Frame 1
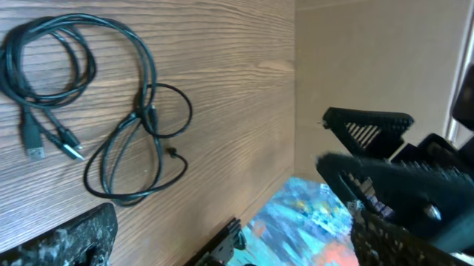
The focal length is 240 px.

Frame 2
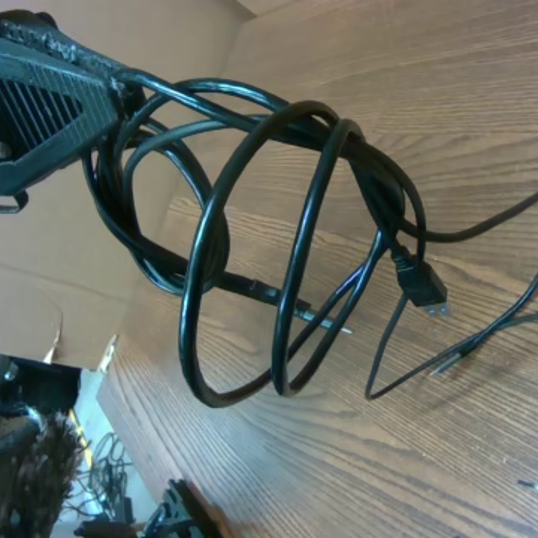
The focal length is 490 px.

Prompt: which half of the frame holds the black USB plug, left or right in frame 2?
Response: right

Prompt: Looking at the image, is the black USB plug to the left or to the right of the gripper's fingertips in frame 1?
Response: left

